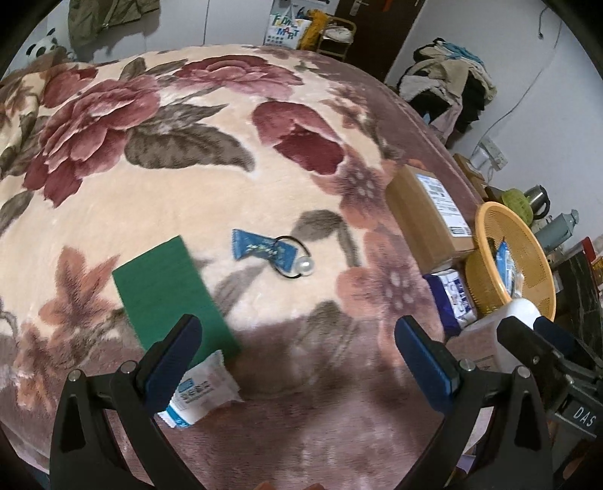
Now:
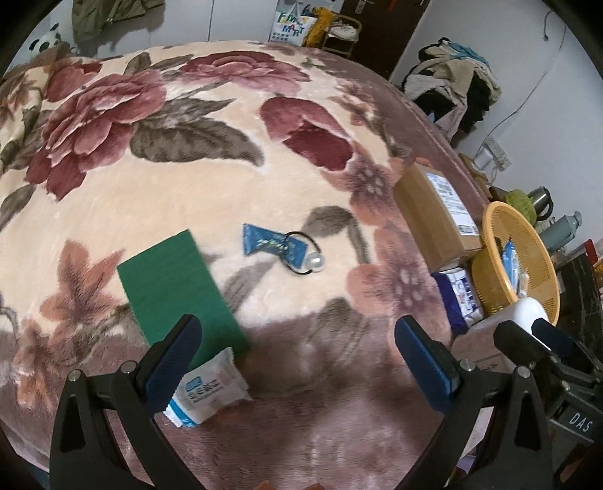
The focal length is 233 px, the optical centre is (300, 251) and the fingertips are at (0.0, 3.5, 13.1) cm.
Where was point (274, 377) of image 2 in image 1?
[265, 379]
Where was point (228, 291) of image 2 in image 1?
[219, 295]
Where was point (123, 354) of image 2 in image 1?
[118, 357]
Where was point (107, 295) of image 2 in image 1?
[103, 299]
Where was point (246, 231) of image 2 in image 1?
[236, 236]
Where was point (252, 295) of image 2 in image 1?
[242, 299]
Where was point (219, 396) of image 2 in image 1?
[210, 397]
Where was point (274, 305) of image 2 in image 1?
[264, 309]
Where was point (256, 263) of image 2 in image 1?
[246, 267]
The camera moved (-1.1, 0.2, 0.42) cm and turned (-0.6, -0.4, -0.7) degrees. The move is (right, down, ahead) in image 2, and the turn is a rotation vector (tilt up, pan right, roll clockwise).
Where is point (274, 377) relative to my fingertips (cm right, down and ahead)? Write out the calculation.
Match in image 1: (265, 379)
Lens distortion: too large to triangulate
Depth by eye: about 22.1 cm
Right of the camera: about -2.8 cm
Down from the camera: about 13.5 cm
Offset = (right, down, depth) - fingertips = (-2.8, 13.5, 22.1) - (0.0, 3.5, 13.1) = (-2.8, 10.0, 9.0) cm
Between the fingers? no
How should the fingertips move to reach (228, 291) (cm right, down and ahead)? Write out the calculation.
Match in image 1: (219, 295)
Lens distortion: small
Corrected for the turn = (219, 295) rotated by (0.6, 0.4, 0.7) degrees = (220, 291)
Parallax in x = 220 - 228 = -8 px, too small to triangulate
Depth by eye: about 24.5 cm
Right of the camera: about -7.9 cm
Down from the camera: about 4.4 cm
Offset = (right, down, depth) - fingertips = (-7.9, 4.4, 24.5) - (0.0, 3.5, 13.1) = (-7.9, 0.9, 11.4) cm
Between the fingers? no
